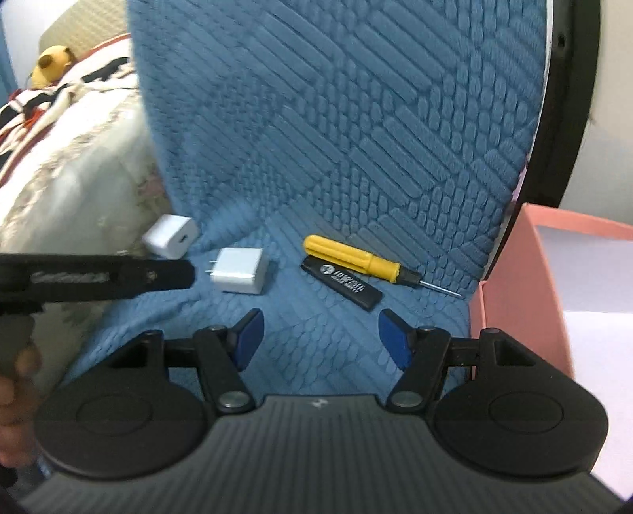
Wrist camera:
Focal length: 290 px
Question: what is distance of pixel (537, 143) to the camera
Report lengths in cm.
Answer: 15.2 centimeters

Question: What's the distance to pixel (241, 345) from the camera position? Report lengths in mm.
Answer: 94 millimeters

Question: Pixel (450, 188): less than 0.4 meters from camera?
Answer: yes

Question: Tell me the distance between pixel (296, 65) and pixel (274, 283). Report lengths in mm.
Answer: 196 millimeters

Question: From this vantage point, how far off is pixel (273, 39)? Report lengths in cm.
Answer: 17.6 centimeters

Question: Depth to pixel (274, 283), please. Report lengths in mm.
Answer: 280 millimeters

